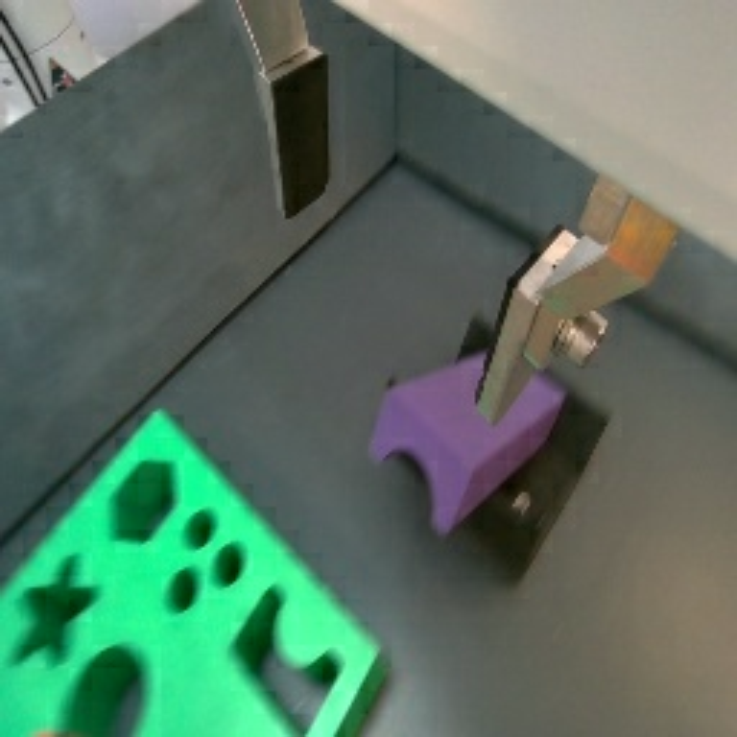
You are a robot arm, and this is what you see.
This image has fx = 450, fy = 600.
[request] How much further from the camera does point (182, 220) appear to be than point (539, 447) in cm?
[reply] 9.4 cm.
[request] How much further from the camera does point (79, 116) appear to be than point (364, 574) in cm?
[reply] 7.3 cm.
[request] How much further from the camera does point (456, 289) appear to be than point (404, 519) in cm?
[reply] 9.9 cm.
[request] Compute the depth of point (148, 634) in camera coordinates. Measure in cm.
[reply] 28.4 cm.
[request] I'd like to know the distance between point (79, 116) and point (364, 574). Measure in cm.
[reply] 39.3 cm.
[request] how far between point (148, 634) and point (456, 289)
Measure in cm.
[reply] 33.8 cm.
